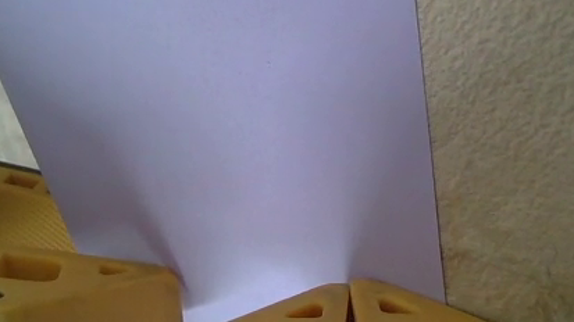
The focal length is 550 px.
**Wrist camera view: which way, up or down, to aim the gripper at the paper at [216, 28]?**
up

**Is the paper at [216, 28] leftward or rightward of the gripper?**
left

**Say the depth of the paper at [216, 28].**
around 84 mm

